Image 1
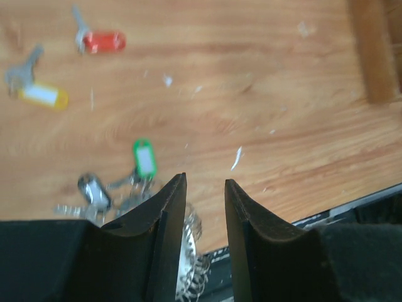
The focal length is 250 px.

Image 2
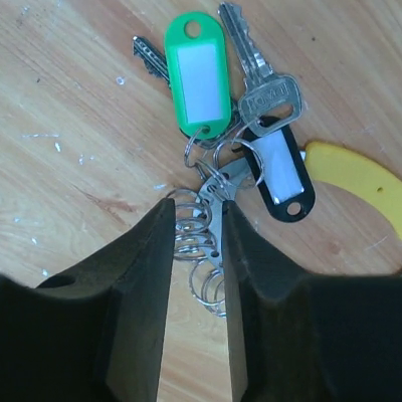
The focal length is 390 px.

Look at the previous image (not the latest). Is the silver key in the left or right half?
left

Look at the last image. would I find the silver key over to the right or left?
right

